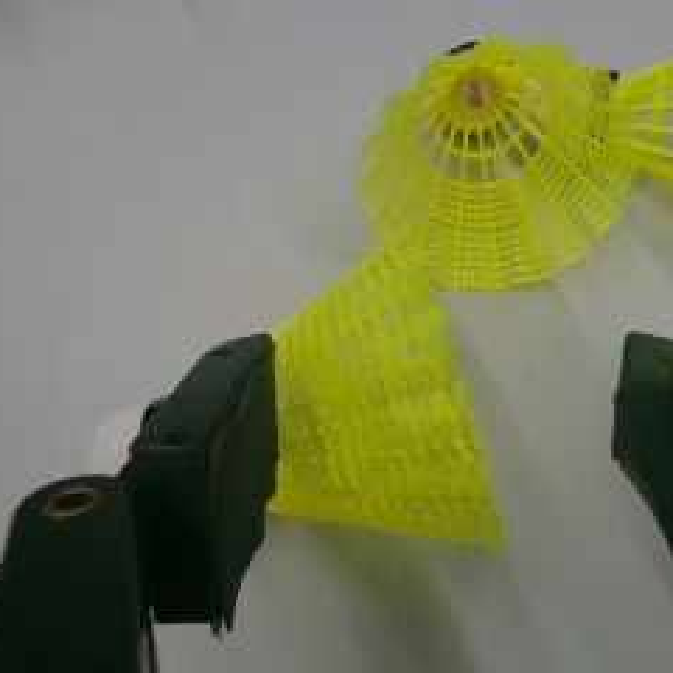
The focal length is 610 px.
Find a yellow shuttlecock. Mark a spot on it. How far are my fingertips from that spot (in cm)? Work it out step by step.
Where the fingertips would meet: at (441, 383), depth ~ 11.2 cm
Yellow shuttlecock: at (379, 469), depth ~ 9.4 cm
Ahead = object depth - fingertip depth = 9.4 - 11.2 = -1.8 cm
Right of the fingertips ~ -1.1 cm
Down from the fingertips ~ 1.2 cm
Straight-line distance = sqrt(ahead**2 + right**2 + down**2) = sqrt((-1.8)**2 + (-1.1)**2 + 1.2**2) = 2.4 cm
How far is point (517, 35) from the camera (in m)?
0.227
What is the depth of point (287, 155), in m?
0.192
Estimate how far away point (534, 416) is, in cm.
14.9
